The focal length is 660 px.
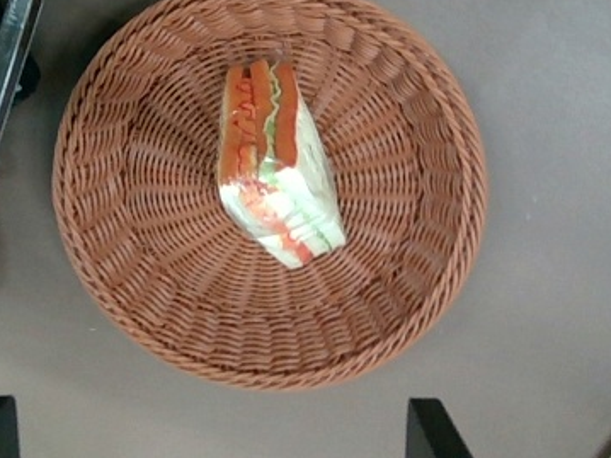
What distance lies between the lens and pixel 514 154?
0.486 metres

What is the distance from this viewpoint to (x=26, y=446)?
1.954 feet

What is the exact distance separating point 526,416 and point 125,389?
0.341 m

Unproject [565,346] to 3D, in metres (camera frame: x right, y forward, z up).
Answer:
(0.207, 0.544, -0.093)

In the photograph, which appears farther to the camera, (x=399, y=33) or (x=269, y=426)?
(x=269, y=426)

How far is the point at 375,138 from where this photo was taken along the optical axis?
0.467 meters

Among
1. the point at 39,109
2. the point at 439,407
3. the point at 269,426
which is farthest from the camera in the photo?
the point at 269,426

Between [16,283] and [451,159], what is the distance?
36.1 centimetres

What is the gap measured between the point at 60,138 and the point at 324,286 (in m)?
0.223

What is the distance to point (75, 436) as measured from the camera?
1.937 ft

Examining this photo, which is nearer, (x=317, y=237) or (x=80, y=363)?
(x=317, y=237)

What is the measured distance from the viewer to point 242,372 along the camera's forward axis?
0.498 m

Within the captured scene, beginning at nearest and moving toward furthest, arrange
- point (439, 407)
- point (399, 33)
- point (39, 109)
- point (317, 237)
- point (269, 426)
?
point (439, 407)
point (399, 33)
point (317, 237)
point (39, 109)
point (269, 426)

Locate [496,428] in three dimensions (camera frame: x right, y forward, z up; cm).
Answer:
(16.0, 57.5, -16.7)

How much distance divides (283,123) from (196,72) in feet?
0.362

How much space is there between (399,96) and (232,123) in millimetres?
126

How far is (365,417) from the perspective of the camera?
574 mm

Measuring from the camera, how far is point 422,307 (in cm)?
46.9

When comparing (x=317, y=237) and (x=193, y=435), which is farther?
(x=193, y=435)

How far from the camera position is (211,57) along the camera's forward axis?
1.497 feet

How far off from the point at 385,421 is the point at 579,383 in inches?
6.32

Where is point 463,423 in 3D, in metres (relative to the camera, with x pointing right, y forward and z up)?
(0.133, 0.573, -0.163)

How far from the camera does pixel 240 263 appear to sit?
1.673 ft
